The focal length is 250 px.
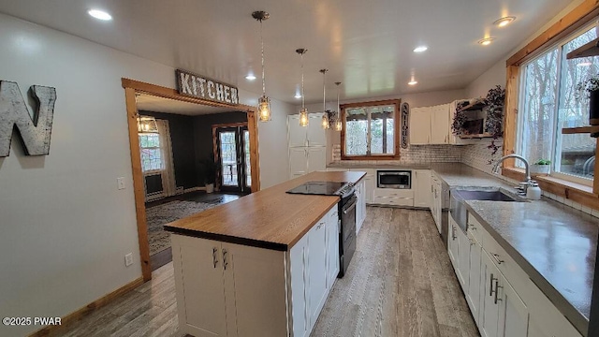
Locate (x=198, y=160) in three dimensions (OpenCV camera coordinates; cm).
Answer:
(-319, -25, 794)

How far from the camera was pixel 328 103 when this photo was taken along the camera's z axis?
5.95m

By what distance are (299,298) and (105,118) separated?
2362 mm

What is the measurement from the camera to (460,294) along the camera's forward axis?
230 centimetres

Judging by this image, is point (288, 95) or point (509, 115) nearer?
point (509, 115)

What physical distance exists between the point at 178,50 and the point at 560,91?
11.2 feet

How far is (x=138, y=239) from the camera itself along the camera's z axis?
2.65 meters

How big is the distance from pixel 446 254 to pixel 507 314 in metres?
1.91

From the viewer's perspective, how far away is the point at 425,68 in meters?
3.46

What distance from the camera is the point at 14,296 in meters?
1.81

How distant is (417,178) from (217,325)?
435 centimetres

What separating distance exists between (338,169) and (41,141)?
4465 mm

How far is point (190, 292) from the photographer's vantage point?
1756 millimetres

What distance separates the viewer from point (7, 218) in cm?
179

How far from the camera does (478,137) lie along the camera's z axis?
359 centimetres

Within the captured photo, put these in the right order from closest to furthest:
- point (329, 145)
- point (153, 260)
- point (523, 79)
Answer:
point (523, 79)
point (153, 260)
point (329, 145)

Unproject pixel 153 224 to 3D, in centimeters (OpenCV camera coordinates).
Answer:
(-270, 103, 461)

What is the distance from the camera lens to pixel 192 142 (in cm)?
796

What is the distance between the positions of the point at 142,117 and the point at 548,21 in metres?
7.40

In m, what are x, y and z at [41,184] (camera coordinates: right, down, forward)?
(-2.01, 0.13, 1.95)

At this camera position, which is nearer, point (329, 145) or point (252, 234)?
point (252, 234)

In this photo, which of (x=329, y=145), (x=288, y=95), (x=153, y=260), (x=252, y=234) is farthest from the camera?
(x=329, y=145)

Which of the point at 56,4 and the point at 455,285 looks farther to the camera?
the point at 455,285
